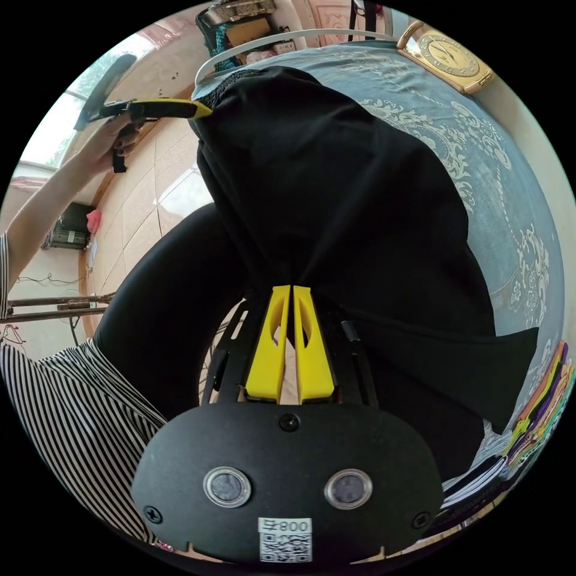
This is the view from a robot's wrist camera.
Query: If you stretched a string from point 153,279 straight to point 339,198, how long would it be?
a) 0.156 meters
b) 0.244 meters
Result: b
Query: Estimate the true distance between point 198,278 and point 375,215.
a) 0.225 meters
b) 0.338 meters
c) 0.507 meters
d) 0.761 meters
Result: a
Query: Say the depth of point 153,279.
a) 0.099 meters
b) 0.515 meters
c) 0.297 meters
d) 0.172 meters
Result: d
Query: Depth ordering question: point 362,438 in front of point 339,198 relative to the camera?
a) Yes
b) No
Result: a
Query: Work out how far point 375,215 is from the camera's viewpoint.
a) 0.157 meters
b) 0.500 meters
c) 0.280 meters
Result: a
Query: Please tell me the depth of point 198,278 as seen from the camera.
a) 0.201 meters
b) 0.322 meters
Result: a
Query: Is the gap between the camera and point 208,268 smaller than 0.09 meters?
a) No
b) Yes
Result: a
